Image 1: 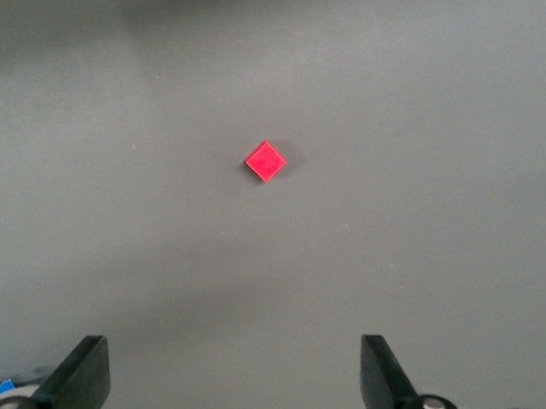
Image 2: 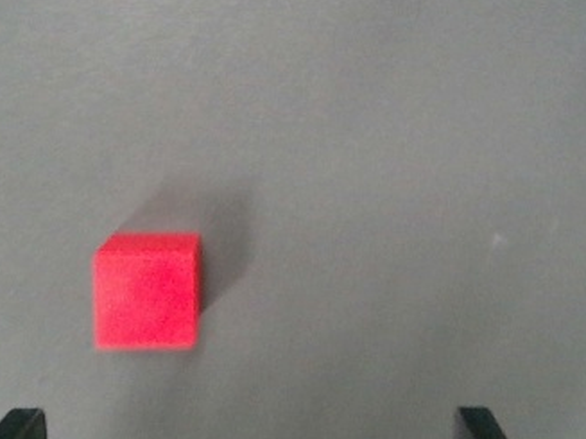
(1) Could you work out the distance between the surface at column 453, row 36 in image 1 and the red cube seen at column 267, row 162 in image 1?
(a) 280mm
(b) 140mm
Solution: a
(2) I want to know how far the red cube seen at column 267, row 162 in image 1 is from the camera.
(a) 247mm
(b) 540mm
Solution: b
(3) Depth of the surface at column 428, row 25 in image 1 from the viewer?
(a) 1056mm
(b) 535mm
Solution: b
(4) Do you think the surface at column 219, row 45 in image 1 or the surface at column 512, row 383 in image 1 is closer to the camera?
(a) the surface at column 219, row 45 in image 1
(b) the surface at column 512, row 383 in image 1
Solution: a
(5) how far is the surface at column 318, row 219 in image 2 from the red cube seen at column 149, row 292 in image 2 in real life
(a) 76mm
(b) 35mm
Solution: a
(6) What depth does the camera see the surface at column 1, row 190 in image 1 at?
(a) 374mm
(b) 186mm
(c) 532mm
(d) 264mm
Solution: c
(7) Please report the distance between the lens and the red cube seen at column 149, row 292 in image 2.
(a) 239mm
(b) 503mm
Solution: a
